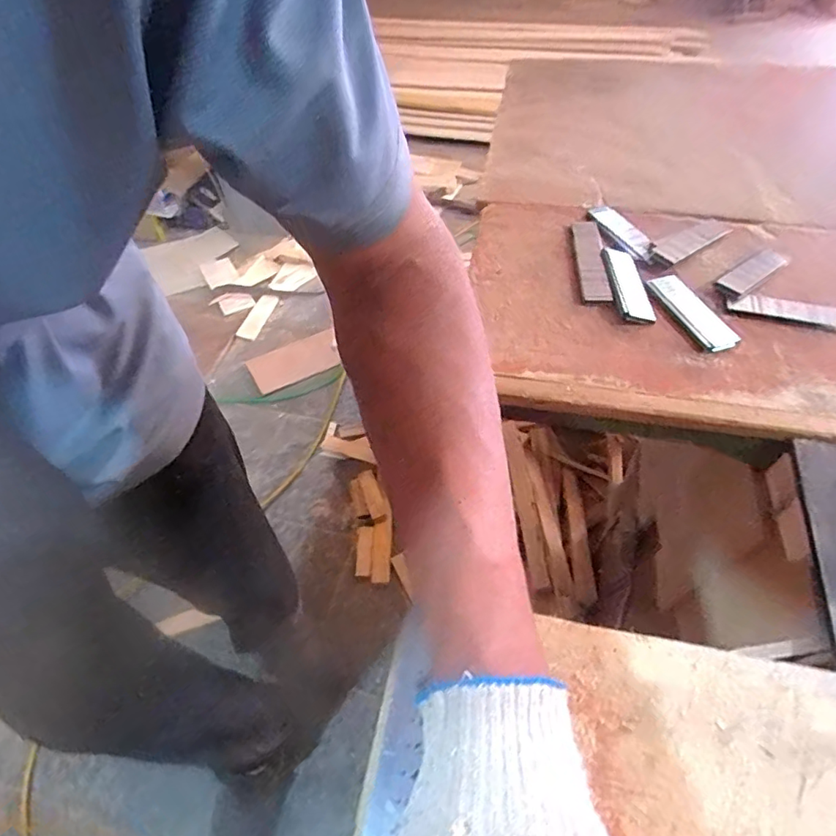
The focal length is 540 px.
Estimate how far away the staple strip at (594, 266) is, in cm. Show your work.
Edge pixels: (583, 220), (598, 303)
True size ≈ 7.7 cm
Size in the image = √((598 − 583)² + (303 − 220)²) = 84 px
Depth = focal length × true size ÷ size in the image = 540 × 7.7 ÷ 84 = 49.5 cm
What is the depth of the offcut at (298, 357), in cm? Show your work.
Edge pixels: (252, 379), (336, 345)
True size ≈ 25.7 cm
Size in the image = √((336 − 252)² + (379 − 345)²) = 91 px
Depth = focal length × true size ÷ size in the image = 540 × 25.7 ÷ 91 = 152.5 cm
